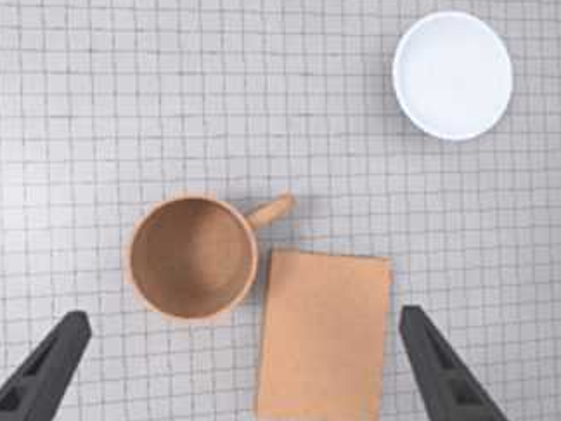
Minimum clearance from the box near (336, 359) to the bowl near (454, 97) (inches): 3.9in
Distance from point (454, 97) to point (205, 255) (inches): 9.2in
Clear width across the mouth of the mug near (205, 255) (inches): 2.8in
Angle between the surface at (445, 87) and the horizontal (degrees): 0 degrees
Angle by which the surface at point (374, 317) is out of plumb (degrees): 90 degrees
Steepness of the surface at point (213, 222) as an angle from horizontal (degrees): 0 degrees
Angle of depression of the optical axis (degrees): 80 degrees
